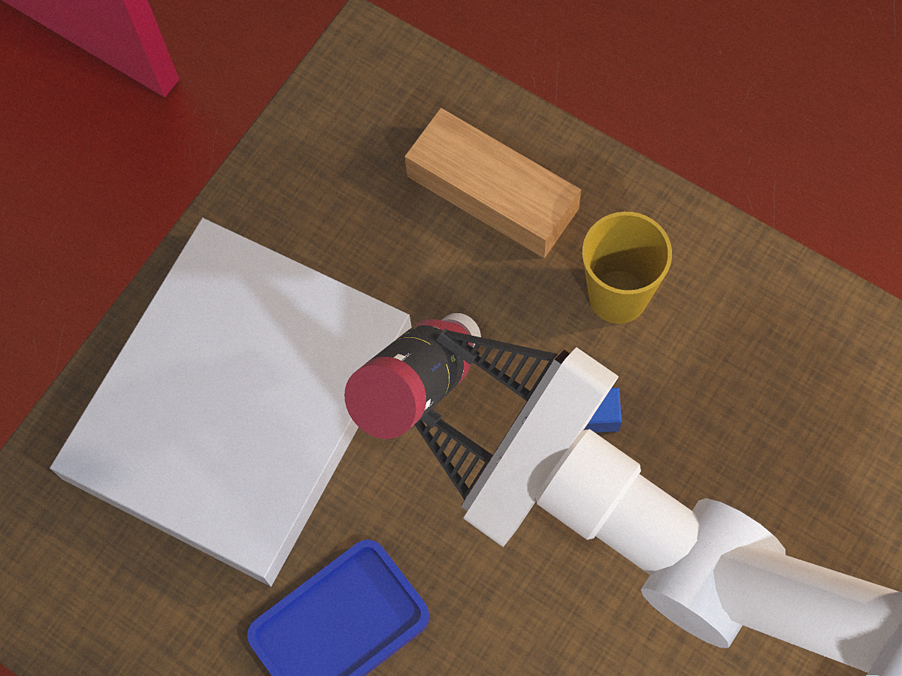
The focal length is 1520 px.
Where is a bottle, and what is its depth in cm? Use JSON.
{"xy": [407, 378], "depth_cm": 88.4}
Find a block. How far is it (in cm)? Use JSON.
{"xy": [492, 182], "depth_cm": 118.8}
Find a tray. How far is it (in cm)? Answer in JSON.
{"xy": [341, 618], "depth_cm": 111.1}
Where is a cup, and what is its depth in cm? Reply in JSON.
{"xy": [625, 264], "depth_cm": 118.5}
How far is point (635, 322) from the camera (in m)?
1.19
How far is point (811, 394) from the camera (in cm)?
116.1
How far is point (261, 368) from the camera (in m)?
1.14
